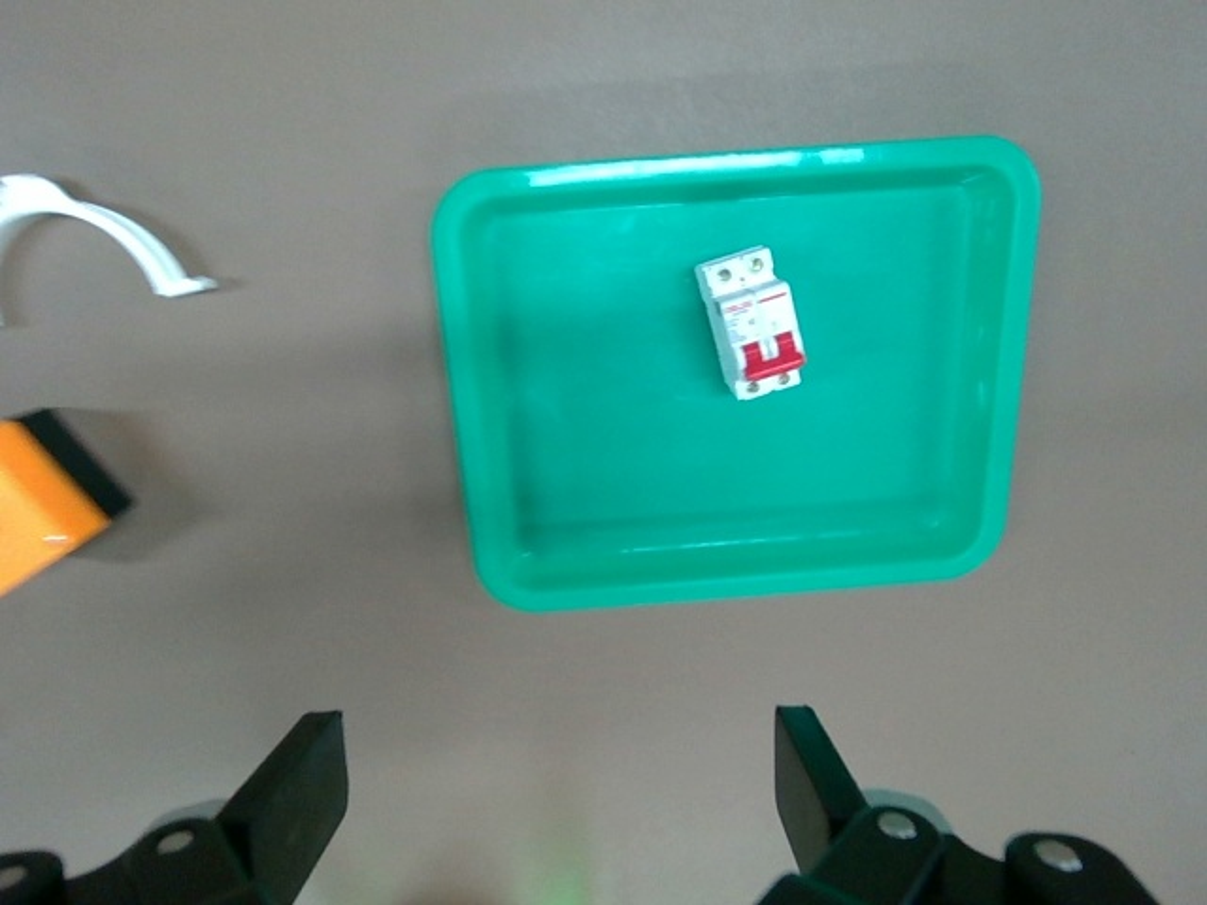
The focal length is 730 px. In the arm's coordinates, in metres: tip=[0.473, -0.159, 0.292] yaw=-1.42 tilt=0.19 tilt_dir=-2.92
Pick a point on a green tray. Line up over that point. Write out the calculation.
Green tray: at (623, 481)
Going straight down, the gripper lands at: (577, 406)
Offset right in the picture ≈ 0.028 m
Offset up in the picture ≈ -0.050 m
Picture right, in the arm's axes = (cos(yaw), sin(yaw)) = (cos(-1.42), sin(-1.42)) = (0.150, -0.989)
Picture up, in the arm's axes = (-sin(yaw), cos(yaw)) = (0.989, 0.150)
Move = offset right * picture right + offset up * picture up = 0.028 * (0.150, -0.989) + (-0.050) * (0.989, 0.150) = (-0.045, -0.035) m
New position = tip + move = (0.473, -0.159) + (-0.045, -0.035) = (0.428, -0.194) m
Distance to move = sqrt((-0.045)^2 + (-0.035)^2) = 0.057 m
Lined up before moving (within 0.02 m)? 0.057 >= 0.02, so no
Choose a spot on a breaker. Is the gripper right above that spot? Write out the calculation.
Breaker: at (747, 300)
Going straight down, the gripper lands at: (577, 406)
Offset right in the picture ≈ 0.088 m
Offset up in the picture ≈ 0.070 m
Picture right, in the arm's axes = (cos(yaw), sin(yaw)) = (cos(-1.42), sin(-1.42)) = (0.150, -0.989)
Picture up, in the arm's axes = (-sin(yaw), cos(yaw)) = (0.989, 0.150)
Move = offset right * picture right + offset up * picture up = 0.088 * (0.150, -0.989) + 0.070 * (0.989, 0.150) = (0.082, -0.077) m
New position = tip + move = (0.473, -0.159) + (0.082, -0.077) = (0.555, -0.236) m
Distance to move = sqrt(0.082^2 + (-0.077)^2) = 0.112 m
Lined up (within 0.02 m)? 0.112 >= 0.02, so no
